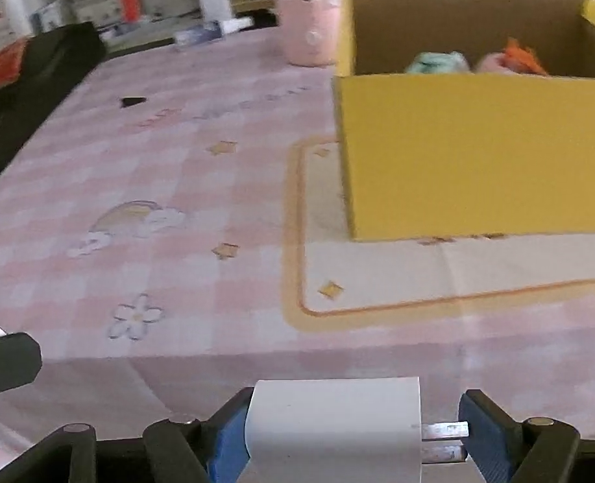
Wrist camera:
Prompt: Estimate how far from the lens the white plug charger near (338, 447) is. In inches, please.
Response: 4.3 inches.

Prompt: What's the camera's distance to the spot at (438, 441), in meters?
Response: 0.112 meters.

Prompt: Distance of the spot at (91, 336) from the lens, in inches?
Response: 11.6 inches.

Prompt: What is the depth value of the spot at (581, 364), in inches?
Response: 10.2 inches.

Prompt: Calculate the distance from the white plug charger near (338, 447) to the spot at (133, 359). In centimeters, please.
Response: 20.3 centimeters.

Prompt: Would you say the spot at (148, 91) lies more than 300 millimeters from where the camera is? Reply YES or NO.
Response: YES.

